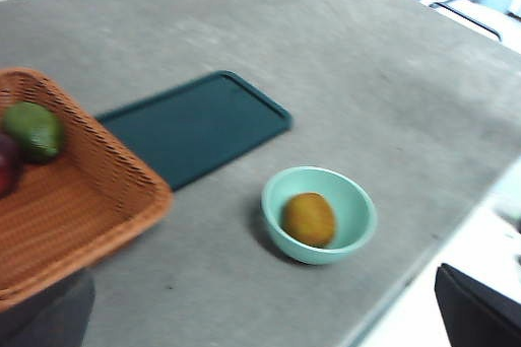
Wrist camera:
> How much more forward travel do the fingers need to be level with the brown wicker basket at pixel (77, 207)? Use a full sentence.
The along-axis distance from the fingertips to the brown wicker basket at pixel (77, 207) works out to 34 cm.
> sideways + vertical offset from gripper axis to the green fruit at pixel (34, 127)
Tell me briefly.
Shift 25 cm left and 6 cm down.
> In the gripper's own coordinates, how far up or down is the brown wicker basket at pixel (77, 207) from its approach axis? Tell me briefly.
Shift 14 cm down.
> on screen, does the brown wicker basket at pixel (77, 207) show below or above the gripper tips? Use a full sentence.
The brown wicker basket at pixel (77, 207) appears above the gripper tips in the picture.
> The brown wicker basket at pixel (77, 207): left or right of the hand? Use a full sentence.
Compared with the jaws, the brown wicker basket at pixel (77, 207) is off to the left.
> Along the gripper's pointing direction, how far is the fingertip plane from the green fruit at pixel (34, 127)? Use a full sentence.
Projected onto the approach axis, the distance from the fingertips to the green fruit at pixel (34, 127) comes to 37 cm.
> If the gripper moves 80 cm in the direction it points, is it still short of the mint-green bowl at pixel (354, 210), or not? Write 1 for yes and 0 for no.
0
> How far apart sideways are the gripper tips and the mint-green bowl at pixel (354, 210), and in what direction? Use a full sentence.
Measured sideways from the fingers, the position of the mint-green bowl at pixel (354, 210) is 10 cm right.
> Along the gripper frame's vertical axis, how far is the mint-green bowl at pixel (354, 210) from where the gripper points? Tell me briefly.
Move the gripper 15 cm down.
